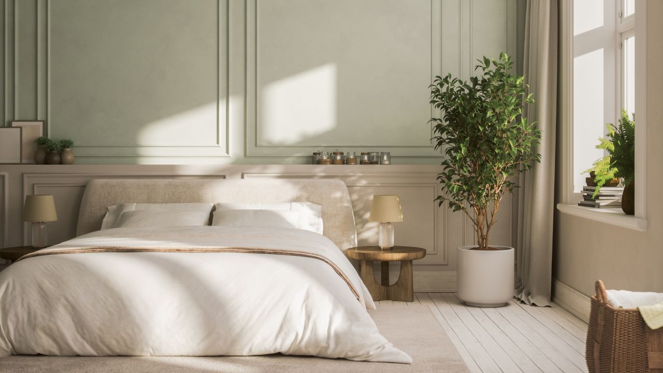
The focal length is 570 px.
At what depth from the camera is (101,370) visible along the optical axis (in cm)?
242

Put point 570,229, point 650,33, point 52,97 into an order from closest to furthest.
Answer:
point 650,33, point 570,229, point 52,97

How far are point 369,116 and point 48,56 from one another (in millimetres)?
2902

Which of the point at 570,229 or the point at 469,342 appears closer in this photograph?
the point at 469,342

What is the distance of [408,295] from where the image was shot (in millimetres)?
4559

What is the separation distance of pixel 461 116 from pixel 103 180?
3054mm

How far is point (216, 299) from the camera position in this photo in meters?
2.64

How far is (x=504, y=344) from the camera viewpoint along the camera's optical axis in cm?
339

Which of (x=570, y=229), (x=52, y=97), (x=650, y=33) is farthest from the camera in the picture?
(x=52, y=97)

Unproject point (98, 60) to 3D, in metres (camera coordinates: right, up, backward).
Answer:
(-2.08, 1.13, -5.07)

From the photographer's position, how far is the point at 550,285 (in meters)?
4.54

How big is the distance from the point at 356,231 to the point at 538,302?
158 centimetres

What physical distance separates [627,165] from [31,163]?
15.5ft

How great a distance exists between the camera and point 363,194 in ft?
16.4

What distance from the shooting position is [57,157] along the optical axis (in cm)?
493

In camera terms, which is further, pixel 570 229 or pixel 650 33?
pixel 570 229

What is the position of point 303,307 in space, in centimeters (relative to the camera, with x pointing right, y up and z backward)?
(-13, -56, -264)

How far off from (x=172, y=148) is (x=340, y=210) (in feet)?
5.31

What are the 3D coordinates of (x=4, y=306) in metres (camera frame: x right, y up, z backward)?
(-1.51, -0.55, -2.62)

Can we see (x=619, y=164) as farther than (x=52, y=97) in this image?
No

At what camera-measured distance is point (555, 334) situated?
359 centimetres

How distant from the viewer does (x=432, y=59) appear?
16.7 feet

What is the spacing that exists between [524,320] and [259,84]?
294cm
